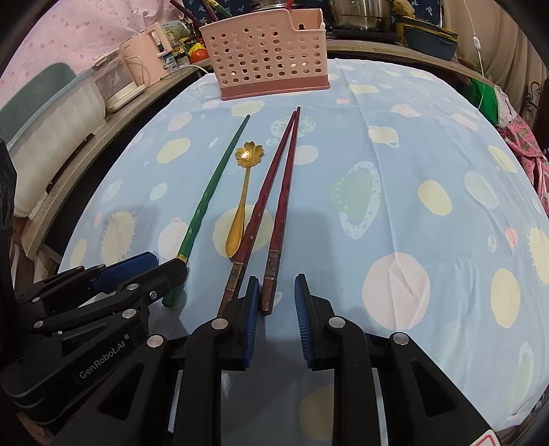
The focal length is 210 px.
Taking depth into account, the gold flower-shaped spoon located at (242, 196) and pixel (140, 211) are 118mm apart.
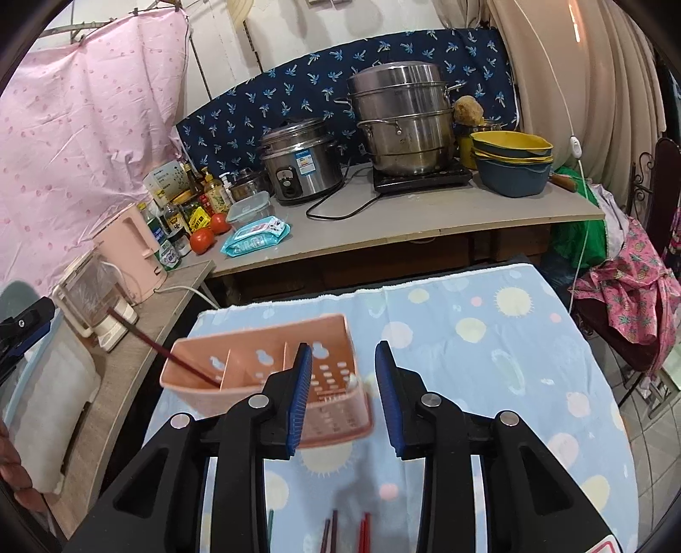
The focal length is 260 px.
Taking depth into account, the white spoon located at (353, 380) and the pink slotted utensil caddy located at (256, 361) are 111mm apart.
